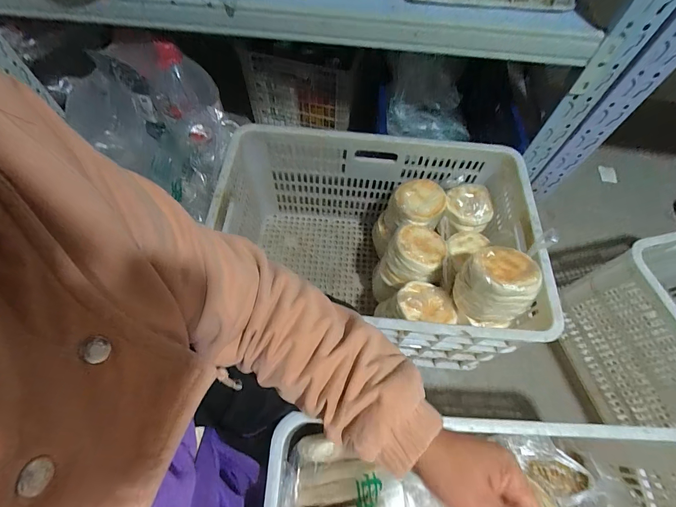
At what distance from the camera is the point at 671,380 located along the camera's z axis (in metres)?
0.606

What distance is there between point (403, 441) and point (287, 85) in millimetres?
972

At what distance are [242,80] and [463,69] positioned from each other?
680mm

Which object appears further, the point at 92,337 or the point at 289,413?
the point at 289,413

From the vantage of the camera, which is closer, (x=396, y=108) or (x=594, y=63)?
(x=594, y=63)

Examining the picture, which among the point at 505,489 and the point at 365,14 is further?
the point at 365,14

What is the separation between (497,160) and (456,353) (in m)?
0.415

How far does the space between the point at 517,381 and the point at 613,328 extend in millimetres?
230

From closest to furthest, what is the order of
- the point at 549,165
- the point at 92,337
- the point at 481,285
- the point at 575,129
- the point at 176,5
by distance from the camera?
1. the point at 92,337
2. the point at 481,285
3. the point at 176,5
4. the point at 575,129
5. the point at 549,165

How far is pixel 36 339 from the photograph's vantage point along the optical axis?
5.12 inches

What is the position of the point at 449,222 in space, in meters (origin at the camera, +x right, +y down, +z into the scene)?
(0.243, -0.069, 0.732)

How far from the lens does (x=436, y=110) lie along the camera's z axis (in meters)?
0.884

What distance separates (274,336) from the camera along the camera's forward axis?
0.310 metres

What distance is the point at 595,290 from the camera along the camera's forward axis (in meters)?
0.686

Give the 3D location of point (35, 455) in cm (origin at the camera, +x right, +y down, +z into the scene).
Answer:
(-10.0, 6.7, 11.1)

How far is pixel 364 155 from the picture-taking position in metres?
0.747

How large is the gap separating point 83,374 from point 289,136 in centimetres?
66.2

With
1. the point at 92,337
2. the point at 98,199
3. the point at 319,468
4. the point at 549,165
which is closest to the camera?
the point at 92,337

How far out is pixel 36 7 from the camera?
0.634 meters

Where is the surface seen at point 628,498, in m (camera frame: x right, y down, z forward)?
(0.469, 0.396, 0.543)

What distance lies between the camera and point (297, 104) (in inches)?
40.77

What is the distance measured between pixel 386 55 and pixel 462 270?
48.6 centimetres

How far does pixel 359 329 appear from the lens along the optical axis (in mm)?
325
